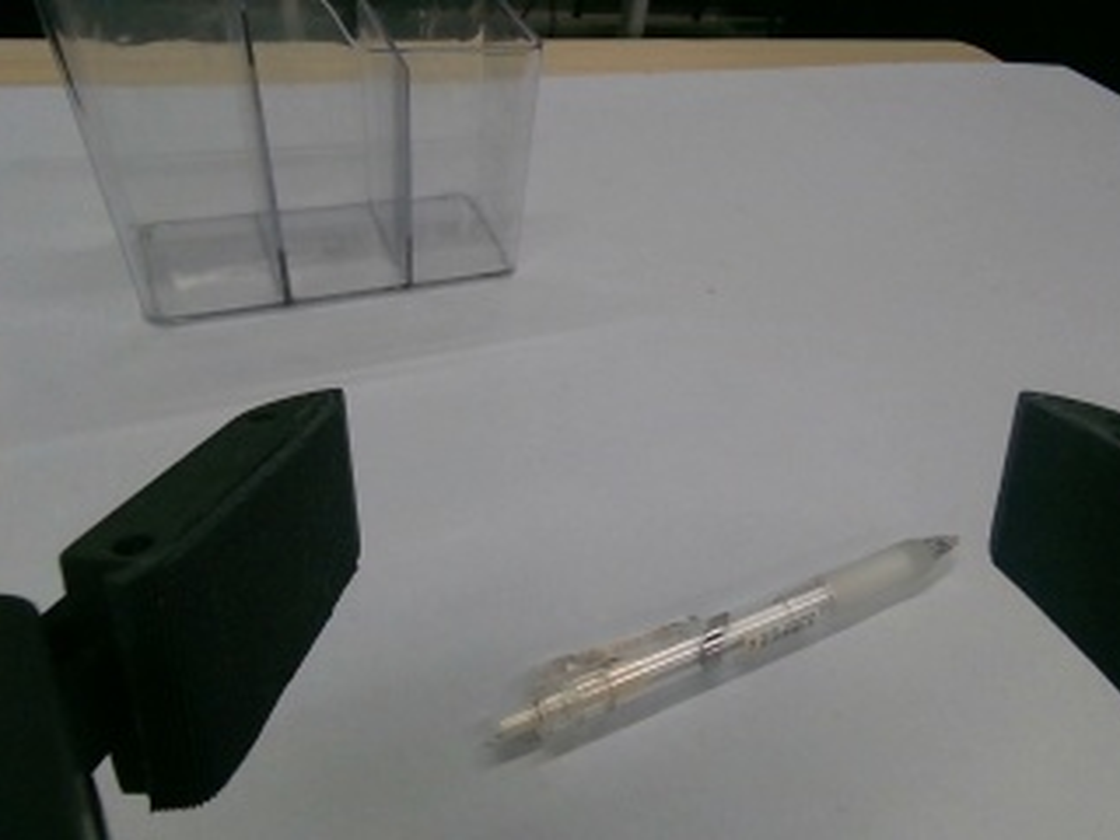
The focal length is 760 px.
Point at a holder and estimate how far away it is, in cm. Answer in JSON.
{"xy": [295, 148], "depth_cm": 22.7}
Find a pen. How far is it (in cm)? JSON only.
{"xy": [726, 642], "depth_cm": 20.1}
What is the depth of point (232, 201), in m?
0.231
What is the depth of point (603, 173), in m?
0.356
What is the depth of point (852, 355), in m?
0.287
